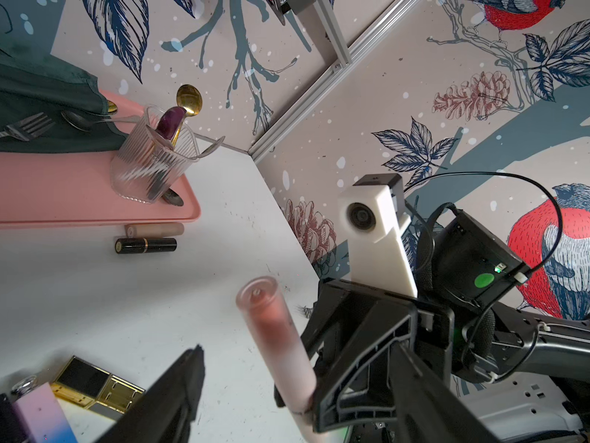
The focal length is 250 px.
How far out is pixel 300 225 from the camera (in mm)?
870

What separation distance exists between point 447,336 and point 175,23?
61.4 centimetres

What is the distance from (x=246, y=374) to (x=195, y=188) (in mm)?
347

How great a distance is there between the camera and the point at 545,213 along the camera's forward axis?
588 mm

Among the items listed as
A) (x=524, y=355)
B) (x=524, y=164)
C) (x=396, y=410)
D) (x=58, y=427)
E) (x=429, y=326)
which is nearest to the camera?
(x=396, y=410)

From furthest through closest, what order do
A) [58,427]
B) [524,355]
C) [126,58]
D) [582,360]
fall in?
[126,58] → [582,360] → [524,355] → [58,427]

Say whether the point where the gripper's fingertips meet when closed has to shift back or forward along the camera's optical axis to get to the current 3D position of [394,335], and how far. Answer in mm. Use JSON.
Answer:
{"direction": "forward", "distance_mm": 49}

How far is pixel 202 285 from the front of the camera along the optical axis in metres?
0.409

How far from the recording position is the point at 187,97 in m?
0.395

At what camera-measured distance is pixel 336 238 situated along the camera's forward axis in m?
0.815

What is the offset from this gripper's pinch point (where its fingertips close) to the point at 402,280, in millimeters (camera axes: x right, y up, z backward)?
(76, 10, -80)

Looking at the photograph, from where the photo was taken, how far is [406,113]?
27.71 inches

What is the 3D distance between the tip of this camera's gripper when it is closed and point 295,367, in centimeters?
1.2

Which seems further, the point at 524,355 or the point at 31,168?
the point at 31,168

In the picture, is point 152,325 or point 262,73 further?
point 262,73

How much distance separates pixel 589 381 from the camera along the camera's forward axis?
28.1 centimetres

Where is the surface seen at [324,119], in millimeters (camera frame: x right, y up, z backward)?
(97, 314, -811)

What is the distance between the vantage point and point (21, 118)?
31.6 centimetres

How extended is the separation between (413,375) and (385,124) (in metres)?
0.760

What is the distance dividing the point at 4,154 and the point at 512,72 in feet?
3.148

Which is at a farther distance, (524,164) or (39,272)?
(524,164)

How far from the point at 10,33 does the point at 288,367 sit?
563 millimetres

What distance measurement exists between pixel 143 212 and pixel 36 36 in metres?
0.289

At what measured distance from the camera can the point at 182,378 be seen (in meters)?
0.080

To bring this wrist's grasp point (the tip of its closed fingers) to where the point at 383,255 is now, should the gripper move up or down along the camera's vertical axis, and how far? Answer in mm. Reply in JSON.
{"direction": "up", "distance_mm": 27}

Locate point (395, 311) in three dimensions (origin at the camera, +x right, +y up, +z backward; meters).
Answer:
(0.062, -0.052, -0.155)

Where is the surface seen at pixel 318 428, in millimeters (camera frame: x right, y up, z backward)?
(11, -87, -113)
